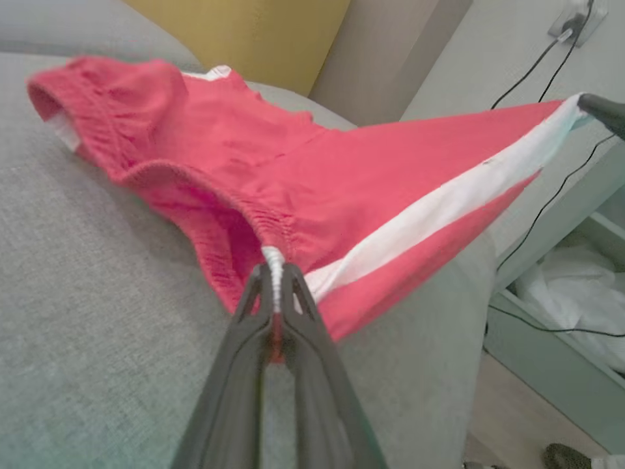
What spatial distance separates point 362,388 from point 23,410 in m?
0.161

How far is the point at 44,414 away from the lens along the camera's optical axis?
0.297ft

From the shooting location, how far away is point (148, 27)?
0.593 meters

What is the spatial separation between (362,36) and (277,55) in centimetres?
25.8

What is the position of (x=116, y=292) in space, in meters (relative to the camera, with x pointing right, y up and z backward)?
(-0.089, -0.026, -0.133)

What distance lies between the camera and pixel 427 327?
27.2 centimetres

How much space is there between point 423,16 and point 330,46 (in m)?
0.231

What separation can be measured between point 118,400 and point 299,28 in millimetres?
804

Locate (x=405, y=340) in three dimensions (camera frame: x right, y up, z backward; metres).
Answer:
(0.070, -0.080, -0.244)

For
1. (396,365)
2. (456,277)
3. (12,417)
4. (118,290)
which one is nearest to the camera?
(12,417)

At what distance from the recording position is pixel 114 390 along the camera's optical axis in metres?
0.108

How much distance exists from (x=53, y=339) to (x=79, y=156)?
124 millimetres

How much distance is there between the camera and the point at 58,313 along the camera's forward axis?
11.3 cm

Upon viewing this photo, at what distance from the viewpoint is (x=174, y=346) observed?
133 millimetres

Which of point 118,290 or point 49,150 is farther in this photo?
point 49,150

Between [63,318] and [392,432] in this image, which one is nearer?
[63,318]

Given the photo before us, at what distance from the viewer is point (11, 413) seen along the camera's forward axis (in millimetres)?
85

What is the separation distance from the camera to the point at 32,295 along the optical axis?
11.2 centimetres

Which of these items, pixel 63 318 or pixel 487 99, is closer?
pixel 63 318

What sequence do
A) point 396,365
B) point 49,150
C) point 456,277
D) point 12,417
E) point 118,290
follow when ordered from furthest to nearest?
point 456,277
point 396,365
point 49,150
point 118,290
point 12,417

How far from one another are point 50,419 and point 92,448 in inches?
0.67

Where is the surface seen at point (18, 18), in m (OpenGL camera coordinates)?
(-0.389, 0.291, -0.373)

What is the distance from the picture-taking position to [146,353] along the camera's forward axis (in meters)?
0.124
